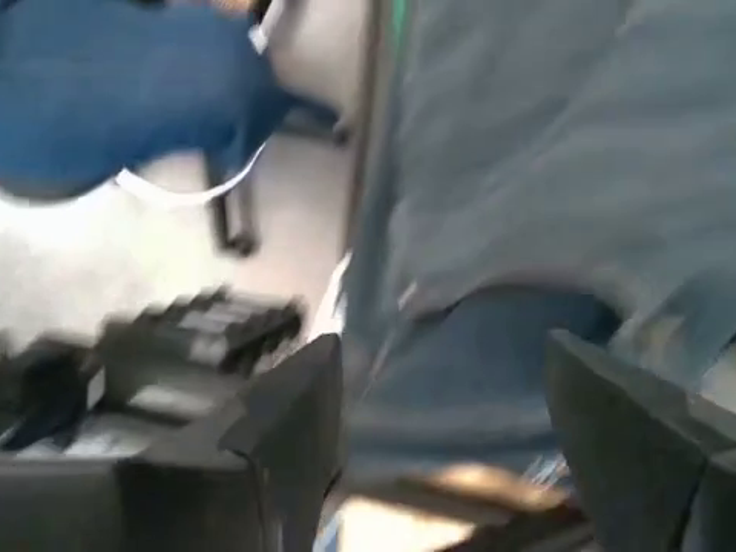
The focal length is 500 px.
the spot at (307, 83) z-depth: 116.7 centimeters
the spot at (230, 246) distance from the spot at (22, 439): 96.3 centimeters
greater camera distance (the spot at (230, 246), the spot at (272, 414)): The spot at (230, 246)
